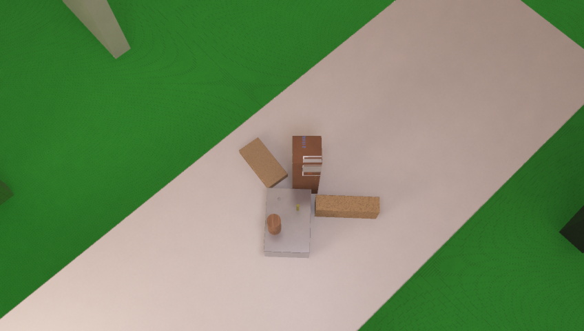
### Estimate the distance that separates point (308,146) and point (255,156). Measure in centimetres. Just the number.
21.0

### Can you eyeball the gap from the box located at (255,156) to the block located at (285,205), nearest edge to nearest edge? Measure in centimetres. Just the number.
1.1

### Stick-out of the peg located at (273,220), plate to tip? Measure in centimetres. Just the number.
6.2

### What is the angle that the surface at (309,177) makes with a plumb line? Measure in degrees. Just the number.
0

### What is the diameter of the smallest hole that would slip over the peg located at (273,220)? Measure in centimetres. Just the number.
2.8

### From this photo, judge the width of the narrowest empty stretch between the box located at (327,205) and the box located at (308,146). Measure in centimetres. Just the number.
1.9

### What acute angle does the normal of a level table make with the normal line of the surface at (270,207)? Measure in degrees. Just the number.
0

